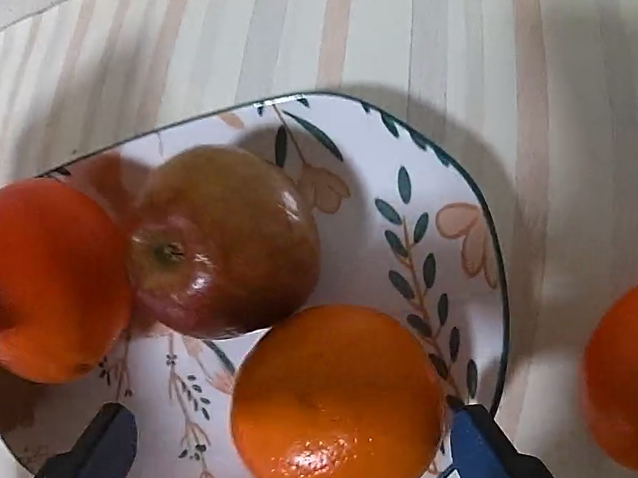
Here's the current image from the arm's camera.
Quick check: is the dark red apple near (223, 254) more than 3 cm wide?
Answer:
Yes.
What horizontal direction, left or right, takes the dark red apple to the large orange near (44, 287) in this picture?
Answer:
Left.
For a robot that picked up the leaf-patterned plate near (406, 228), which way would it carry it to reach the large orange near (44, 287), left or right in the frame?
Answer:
Left.
